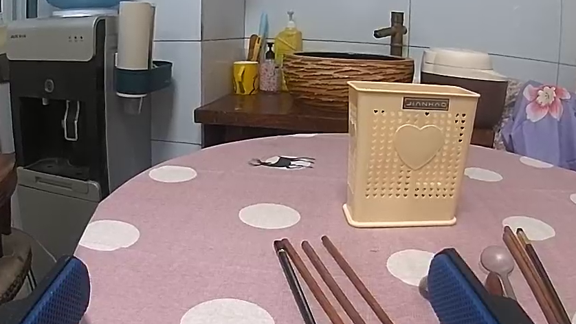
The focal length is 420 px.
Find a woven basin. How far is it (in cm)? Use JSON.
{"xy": [316, 78], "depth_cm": 109.8}
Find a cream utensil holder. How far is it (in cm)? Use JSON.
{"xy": [407, 131], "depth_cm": 42.9}
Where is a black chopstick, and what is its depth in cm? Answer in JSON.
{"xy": [285, 261], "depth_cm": 38.3}
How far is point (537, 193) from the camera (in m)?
0.54
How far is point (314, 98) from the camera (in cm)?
113.1
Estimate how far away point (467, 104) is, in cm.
41.9
